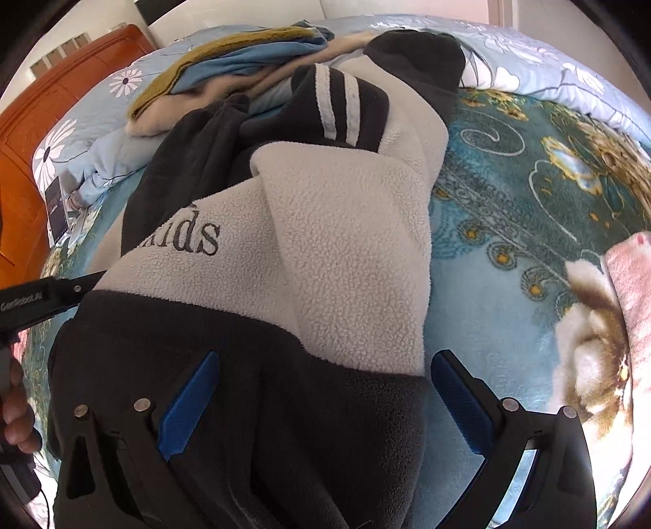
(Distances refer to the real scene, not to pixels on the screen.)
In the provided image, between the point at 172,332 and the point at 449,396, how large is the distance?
0.419 ft

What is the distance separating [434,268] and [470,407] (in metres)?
0.083

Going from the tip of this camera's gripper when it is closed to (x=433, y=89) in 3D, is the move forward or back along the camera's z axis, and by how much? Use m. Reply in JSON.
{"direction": "forward", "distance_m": 0.056}

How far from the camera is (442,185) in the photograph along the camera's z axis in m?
0.160

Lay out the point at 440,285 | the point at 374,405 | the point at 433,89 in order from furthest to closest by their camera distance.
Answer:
the point at 433,89 → the point at 440,285 → the point at 374,405

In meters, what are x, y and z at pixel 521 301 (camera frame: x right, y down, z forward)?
(0.110, 0.013, 0.109)

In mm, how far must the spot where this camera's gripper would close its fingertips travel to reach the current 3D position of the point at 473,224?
119

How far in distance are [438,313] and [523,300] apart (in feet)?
0.180

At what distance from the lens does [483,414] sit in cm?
6.0

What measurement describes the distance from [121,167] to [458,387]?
544 millimetres

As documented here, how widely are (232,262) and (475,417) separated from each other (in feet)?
0.388

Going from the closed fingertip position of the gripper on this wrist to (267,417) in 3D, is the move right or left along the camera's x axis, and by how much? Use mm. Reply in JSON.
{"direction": "left", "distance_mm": 26}

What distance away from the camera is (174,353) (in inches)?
4.03

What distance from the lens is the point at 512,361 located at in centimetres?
9.7

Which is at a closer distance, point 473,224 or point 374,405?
point 374,405

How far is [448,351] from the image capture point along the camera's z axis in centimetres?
9.5

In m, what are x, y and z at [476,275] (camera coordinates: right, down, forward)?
(0.086, -0.001, 0.124)

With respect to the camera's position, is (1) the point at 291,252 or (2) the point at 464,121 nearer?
(1) the point at 291,252

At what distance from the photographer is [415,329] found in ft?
0.303

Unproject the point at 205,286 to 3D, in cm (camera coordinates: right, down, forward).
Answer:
(-5.7, 0.4, 11.0)

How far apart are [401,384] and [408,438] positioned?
0.075ft

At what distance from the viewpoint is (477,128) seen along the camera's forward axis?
0.599 ft

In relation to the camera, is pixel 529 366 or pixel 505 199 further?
pixel 505 199

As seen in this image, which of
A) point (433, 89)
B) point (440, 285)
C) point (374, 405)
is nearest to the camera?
point (374, 405)

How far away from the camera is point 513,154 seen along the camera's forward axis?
159 millimetres

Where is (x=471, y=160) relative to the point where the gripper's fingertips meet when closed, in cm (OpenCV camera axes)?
(11.9, -13.3, 3.6)

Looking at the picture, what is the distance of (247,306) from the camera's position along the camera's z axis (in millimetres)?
111
